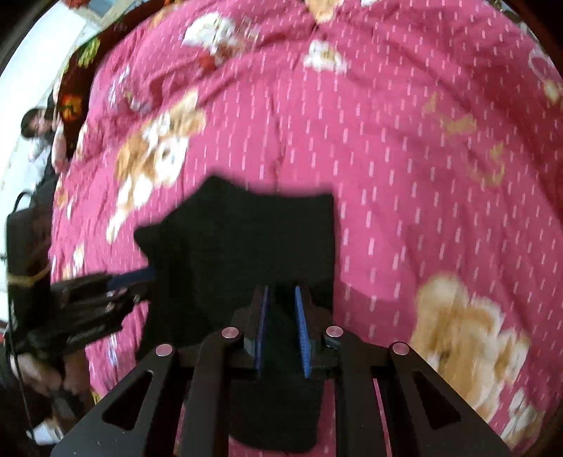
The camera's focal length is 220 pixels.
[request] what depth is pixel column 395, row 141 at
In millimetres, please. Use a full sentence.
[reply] The z-distance from the camera to pixel column 395, row 141 is 147 mm.
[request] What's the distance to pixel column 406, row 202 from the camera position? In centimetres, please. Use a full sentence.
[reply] The z-distance from the camera to pixel column 406, row 202 is 14.1 cm.
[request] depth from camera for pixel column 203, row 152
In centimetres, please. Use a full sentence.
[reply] Seen from the camera, pixel column 203, row 152 lies at a depth of 21.9 cm.
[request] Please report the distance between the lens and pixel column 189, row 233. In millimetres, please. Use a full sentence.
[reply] In this image, the depth of pixel column 189, row 233 is roughly 189 mm.
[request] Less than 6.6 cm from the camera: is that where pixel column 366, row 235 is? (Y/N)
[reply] N
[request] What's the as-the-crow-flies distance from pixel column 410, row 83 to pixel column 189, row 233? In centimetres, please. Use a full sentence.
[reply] The real-world distance between pixel column 410, row 83 and pixel column 189, row 233 is approximately 27.3 cm.
